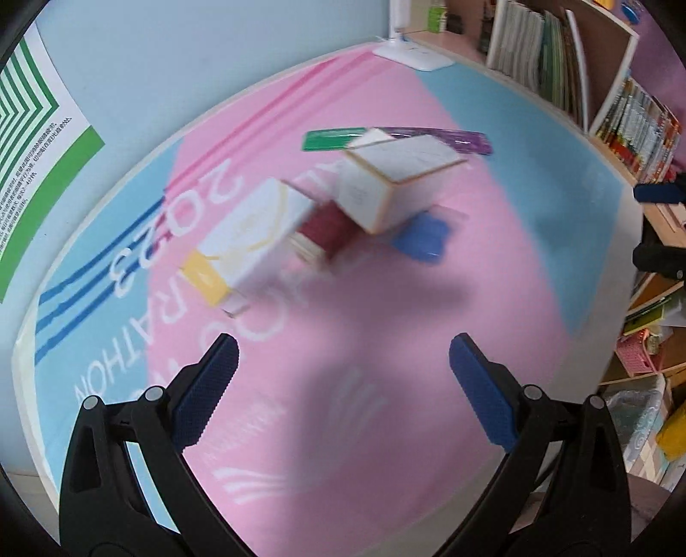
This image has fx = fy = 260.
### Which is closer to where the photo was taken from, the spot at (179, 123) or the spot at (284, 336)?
spot at (284, 336)

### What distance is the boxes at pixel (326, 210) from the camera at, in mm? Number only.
213

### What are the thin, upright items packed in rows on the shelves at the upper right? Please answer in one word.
Books

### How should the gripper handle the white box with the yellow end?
It should grip the box gently across its narrower sides so as not to crush it.

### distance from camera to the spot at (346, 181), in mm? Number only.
180

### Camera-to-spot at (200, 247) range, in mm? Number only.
205

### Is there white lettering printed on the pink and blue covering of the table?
Yes, there is.

